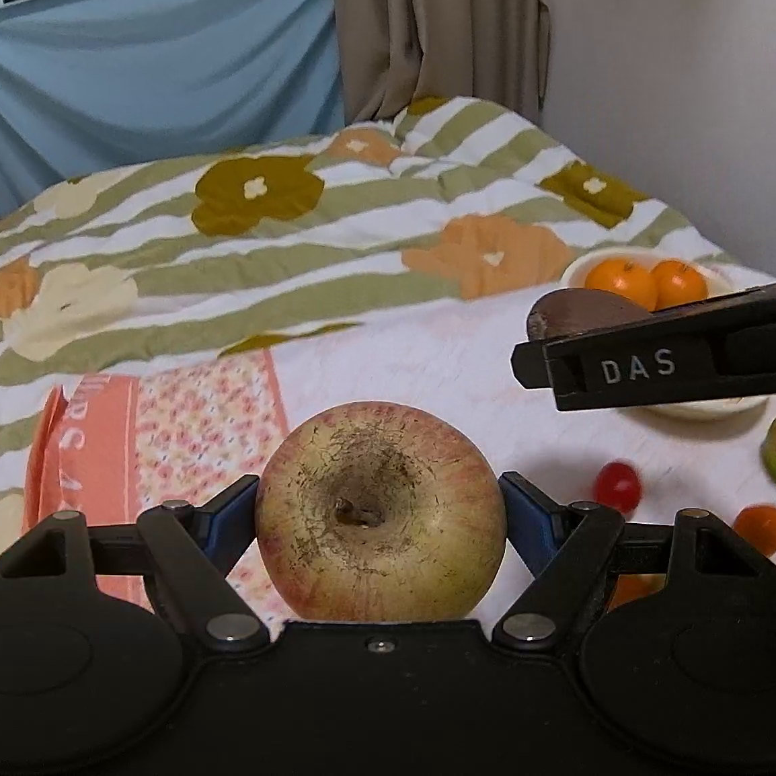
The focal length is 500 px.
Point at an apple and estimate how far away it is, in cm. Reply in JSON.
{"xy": [380, 513], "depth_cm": 12.1}
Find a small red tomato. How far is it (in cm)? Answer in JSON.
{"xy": [618, 489], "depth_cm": 25.7}
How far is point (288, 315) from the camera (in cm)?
69.6
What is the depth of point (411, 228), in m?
0.833
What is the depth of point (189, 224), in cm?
86.9
